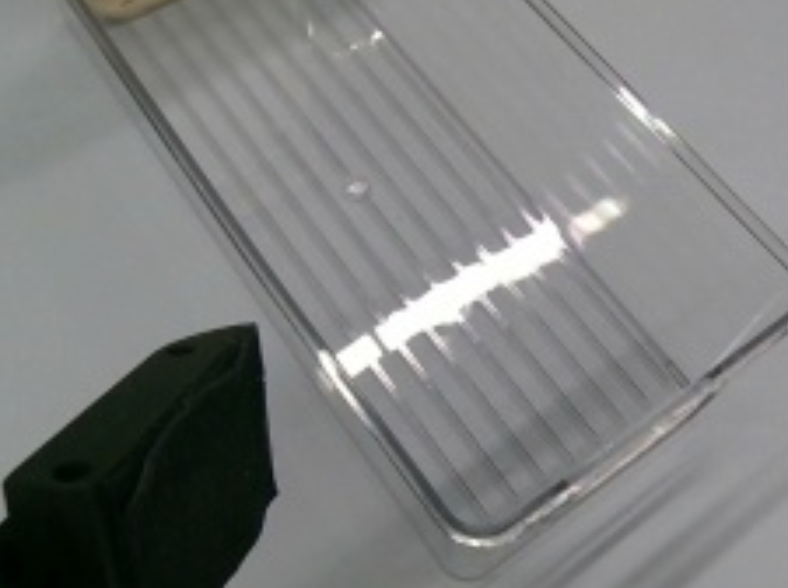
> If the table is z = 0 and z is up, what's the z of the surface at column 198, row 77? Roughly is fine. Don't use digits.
Zero centimetres
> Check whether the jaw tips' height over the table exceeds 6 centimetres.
Yes
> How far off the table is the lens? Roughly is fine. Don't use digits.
Twenty-one centimetres
